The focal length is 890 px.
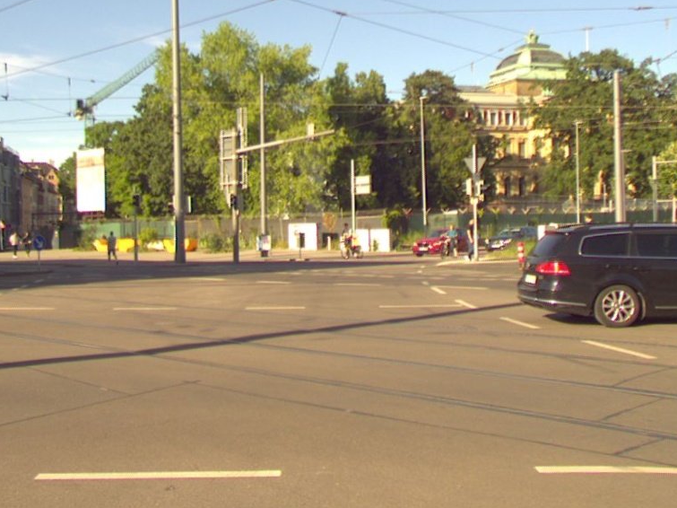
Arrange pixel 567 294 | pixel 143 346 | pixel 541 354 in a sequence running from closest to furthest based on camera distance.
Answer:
pixel 541 354
pixel 143 346
pixel 567 294

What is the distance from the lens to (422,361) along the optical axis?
33.6ft

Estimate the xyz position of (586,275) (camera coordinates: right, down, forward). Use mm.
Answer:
(3440, 270, 12947)

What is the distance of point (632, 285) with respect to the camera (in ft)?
42.7

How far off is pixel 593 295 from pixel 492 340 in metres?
1.84

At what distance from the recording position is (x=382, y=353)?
35.9ft

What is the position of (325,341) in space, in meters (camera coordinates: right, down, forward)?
(-0.19, 1.15, 12.21)

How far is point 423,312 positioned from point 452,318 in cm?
104

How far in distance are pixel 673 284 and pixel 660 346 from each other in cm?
216

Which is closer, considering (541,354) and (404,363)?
(404,363)

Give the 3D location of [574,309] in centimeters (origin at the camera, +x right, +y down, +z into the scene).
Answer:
(327, 74, 1298)

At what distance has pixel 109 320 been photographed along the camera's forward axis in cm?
1568

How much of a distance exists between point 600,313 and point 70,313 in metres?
10.1

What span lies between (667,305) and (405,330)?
3638 mm

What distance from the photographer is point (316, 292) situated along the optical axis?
21645 mm

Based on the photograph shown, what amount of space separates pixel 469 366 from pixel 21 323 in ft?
30.8

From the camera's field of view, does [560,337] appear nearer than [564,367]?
No

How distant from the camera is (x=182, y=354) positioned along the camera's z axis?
1125 cm

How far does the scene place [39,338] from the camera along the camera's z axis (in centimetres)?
1318

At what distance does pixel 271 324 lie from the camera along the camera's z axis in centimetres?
1467

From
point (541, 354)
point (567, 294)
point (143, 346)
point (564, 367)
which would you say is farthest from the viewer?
point (567, 294)

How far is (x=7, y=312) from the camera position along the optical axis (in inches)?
701
